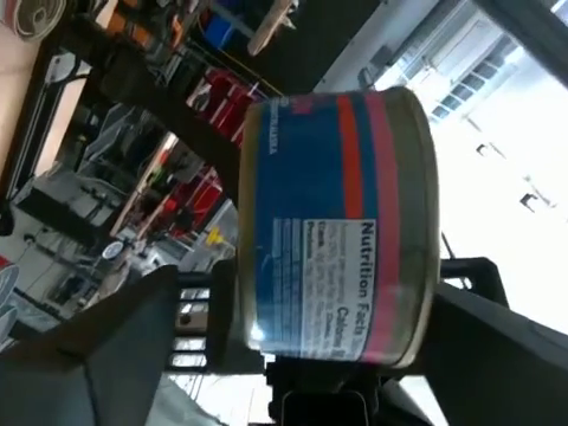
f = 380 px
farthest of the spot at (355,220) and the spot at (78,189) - the spot at (78,189)
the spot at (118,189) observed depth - 359 centimetres
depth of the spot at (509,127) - 318 centimetres
